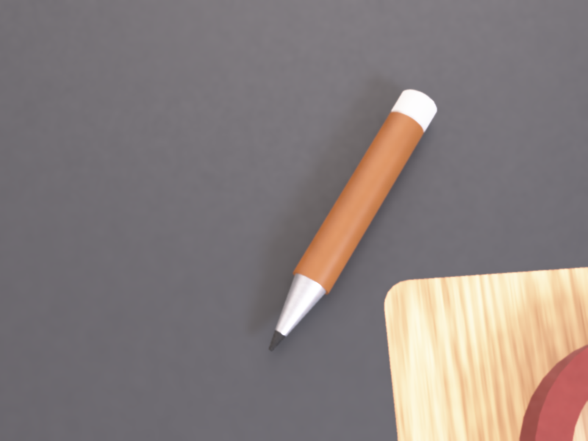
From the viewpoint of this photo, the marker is 35.6 cm away.
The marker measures 1.7 cm across.
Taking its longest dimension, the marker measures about 12.9 cm.
